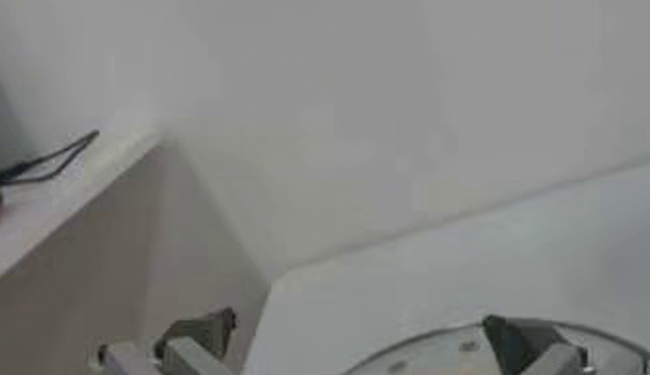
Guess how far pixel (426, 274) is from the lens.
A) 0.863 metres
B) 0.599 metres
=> B
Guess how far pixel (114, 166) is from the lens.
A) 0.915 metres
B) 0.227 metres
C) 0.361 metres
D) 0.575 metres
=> D
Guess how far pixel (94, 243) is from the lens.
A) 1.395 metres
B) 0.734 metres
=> B
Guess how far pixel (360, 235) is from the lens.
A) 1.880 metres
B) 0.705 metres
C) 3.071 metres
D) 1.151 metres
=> B
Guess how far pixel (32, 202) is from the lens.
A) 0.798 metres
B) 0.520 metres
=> B
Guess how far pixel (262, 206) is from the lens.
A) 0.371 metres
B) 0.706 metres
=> B
